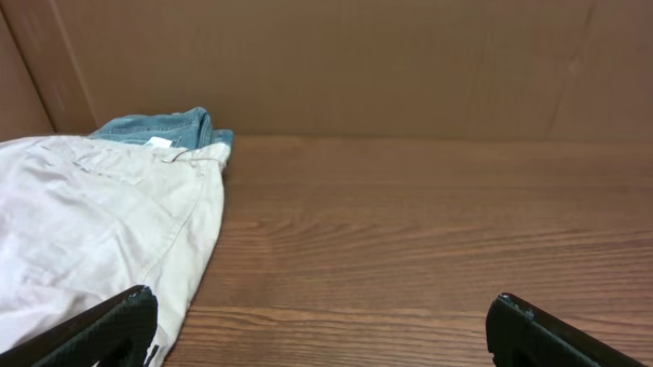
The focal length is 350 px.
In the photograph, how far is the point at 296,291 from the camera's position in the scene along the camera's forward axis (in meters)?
0.320

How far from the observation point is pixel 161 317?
275 mm

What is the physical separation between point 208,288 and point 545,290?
0.311m

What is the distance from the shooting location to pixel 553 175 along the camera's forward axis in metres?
0.514

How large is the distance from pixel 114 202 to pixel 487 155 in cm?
53.1

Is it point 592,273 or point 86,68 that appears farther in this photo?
point 86,68

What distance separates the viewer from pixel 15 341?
229mm

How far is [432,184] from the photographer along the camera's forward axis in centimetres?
49.2

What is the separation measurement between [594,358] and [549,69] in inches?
24.49

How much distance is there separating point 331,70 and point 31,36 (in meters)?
0.510

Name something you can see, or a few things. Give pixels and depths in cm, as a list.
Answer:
- shorts (76, 226): 33.8 cm
- brown cardboard wall (334, 52): 56.2 cm

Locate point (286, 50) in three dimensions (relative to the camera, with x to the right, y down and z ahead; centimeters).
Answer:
(-6.5, -21.6, 56.5)

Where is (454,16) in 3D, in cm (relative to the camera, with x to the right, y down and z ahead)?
(19.4, -25.2, 52.5)

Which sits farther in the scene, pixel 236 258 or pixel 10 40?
pixel 10 40

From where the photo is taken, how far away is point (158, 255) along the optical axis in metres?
0.324

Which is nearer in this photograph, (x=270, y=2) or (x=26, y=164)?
(x=26, y=164)

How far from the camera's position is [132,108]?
2.087 feet

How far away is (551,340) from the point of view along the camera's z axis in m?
0.070
